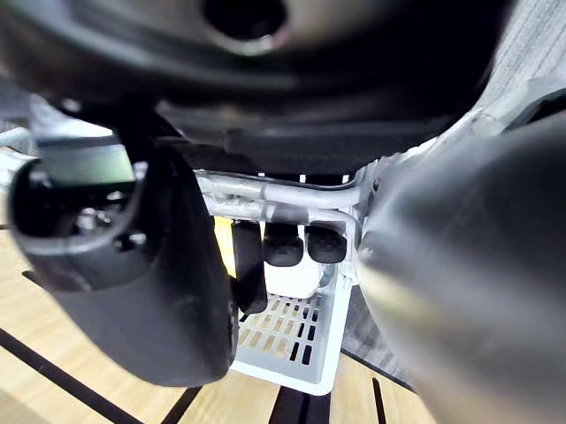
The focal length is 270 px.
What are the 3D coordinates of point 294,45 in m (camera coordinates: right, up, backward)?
(0.001, 0.024, -0.038)

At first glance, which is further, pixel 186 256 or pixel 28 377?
pixel 28 377

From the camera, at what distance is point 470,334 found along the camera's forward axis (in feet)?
0.302

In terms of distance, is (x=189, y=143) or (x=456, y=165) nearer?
(x=189, y=143)

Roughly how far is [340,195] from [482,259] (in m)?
0.060

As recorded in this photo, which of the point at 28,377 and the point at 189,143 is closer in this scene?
the point at 189,143

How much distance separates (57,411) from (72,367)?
0.049 metres

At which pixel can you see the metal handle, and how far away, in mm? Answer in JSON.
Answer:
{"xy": [283, 199], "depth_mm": 87}

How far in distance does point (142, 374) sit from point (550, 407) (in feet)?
0.300

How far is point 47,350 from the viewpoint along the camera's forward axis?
0.899 ft

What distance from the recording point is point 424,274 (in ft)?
0.291

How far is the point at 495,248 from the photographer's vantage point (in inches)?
3.77

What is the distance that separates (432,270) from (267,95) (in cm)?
10.4

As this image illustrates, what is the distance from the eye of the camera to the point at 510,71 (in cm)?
51.1

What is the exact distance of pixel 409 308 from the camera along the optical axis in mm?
85

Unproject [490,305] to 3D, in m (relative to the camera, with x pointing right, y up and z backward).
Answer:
(0.068, -0.030, -0.090)

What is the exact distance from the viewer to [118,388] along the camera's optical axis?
0.275 meters

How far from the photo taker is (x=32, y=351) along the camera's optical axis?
0.266m
